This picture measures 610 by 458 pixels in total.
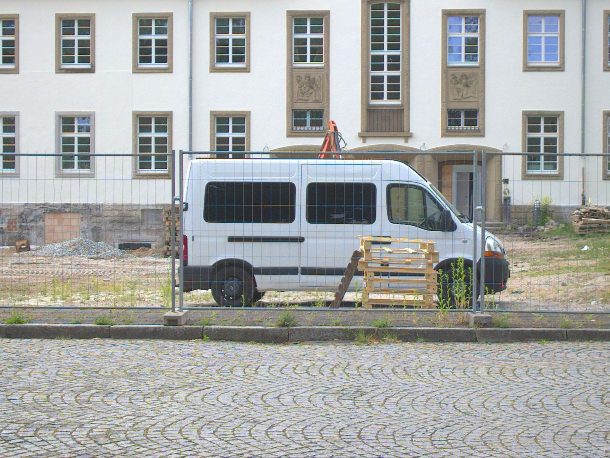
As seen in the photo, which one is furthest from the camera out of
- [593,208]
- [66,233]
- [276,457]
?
[66,233]

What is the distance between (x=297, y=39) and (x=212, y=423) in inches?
1634

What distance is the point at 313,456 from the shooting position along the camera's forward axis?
759 cm

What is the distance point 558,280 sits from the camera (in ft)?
79.7

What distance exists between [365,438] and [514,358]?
5.01 meters

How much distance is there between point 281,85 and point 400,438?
41593 millimetres

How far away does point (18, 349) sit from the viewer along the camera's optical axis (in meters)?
13.3

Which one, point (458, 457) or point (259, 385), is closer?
point (458, 457)

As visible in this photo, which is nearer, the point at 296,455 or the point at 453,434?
the point at 296,455

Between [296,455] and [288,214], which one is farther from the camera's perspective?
[288,214]

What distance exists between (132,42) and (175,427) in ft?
139

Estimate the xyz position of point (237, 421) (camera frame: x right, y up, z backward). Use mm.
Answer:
(-448, -1260, -8623)

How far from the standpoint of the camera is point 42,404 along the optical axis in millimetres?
9481

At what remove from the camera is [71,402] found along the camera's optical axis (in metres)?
9.62

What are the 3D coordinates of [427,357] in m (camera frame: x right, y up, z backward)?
(1.24, -1.28, -13.12)

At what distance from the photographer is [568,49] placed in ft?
159

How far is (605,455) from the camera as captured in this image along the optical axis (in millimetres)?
7834

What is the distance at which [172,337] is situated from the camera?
14.9 meters

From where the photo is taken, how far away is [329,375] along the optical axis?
11015 millimetres

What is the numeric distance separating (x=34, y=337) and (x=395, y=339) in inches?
164

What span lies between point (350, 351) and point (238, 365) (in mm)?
2014

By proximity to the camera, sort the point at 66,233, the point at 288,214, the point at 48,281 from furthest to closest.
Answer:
the point at 66,233 → the point at 48,281 → the point at 288,214

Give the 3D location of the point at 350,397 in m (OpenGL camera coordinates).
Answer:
(0.35, -1.27, -9.92)
